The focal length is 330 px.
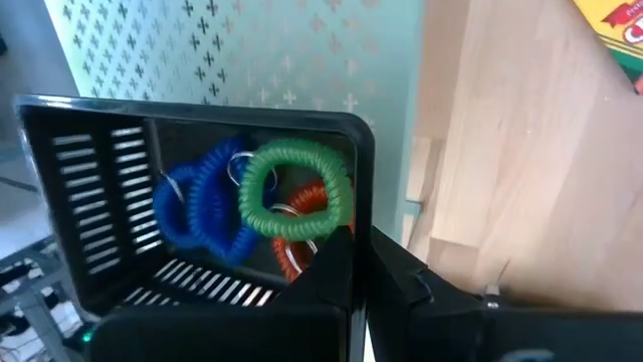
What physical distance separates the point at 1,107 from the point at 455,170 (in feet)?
10.39

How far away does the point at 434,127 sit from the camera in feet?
0.93

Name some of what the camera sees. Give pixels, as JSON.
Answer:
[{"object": "small black basket", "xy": [191, 206]}]

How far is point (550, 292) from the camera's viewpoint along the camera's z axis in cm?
30.5

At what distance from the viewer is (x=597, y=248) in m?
0.27

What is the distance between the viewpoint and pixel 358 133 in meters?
0.09

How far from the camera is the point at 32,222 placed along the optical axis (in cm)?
295.5

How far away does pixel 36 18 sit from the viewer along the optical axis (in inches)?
68.54

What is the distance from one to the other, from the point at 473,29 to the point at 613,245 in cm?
21.0

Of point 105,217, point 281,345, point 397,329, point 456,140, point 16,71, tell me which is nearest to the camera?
point 281,345

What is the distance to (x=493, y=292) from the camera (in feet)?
1.07

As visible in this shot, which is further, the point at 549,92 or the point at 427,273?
the point at 549,92

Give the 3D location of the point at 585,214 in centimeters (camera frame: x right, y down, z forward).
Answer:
(21.4, 2.5, 26.4)

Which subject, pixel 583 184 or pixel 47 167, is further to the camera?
pixel 583 184

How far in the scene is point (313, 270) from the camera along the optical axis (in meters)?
0.07

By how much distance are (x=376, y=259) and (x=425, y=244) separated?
279 mm

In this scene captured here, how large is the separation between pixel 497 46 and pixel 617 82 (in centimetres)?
8.1

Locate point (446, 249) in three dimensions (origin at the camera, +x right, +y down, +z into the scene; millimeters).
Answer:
(125, 67, 332)
